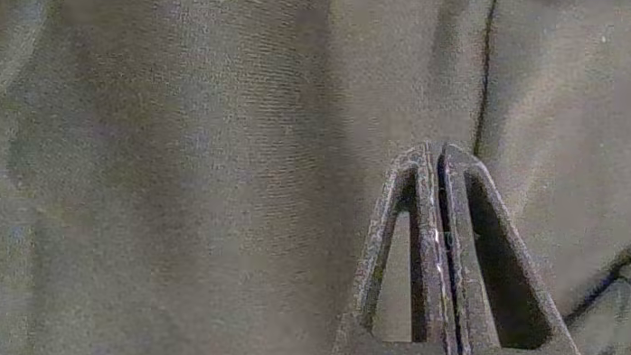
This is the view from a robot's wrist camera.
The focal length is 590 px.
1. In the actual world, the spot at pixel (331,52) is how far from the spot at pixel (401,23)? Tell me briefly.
Roughly 2.9 cm.
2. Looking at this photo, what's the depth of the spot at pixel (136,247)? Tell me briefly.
I'd say 19.9 cm.
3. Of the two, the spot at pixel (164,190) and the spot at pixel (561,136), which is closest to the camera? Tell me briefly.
The spot at pixel (164,190) is the nearer one.
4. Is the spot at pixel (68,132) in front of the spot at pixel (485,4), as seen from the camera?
yes
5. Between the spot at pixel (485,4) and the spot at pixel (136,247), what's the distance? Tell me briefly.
~15.0 cm
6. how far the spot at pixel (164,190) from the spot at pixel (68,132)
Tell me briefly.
Roughly 3.3 cm.
